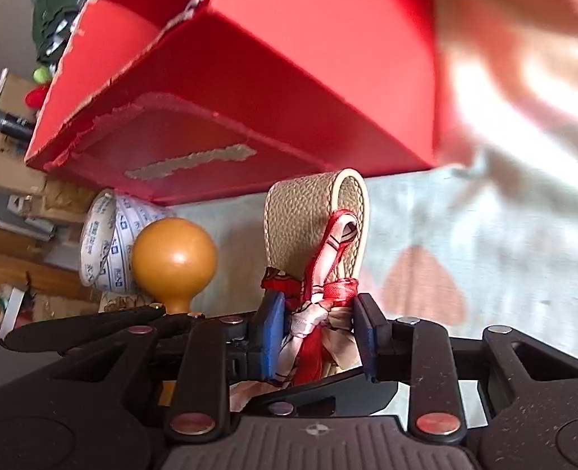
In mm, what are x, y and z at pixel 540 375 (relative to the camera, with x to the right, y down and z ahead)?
(51, 30, 71)

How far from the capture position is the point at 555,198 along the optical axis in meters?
0.135

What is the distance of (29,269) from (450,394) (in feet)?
7.175

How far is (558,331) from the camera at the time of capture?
0.405 feet

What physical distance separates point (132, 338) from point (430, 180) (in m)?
0.143

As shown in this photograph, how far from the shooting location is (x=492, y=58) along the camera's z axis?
166 mm

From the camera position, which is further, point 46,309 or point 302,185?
point 46,309

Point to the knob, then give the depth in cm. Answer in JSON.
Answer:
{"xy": [176, 257], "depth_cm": 24.4}

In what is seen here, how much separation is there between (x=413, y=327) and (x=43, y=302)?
1.835m

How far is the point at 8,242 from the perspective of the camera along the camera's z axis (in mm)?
2540

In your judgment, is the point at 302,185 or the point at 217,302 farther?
the point at 217,302

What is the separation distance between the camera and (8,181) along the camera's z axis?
91.1cm

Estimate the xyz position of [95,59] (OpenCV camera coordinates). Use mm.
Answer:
(-161, -140, 295)

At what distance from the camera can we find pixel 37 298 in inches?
62.30

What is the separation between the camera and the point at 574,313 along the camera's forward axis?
0.121 m

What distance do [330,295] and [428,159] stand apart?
0.283 ft

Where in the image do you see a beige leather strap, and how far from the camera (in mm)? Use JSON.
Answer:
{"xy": [313, 221], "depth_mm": 139}

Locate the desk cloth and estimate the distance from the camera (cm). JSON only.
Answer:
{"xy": [570, 229], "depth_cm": 13.0}

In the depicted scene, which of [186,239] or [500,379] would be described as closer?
[500,379]

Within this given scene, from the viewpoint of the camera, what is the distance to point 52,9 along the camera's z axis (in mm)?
541
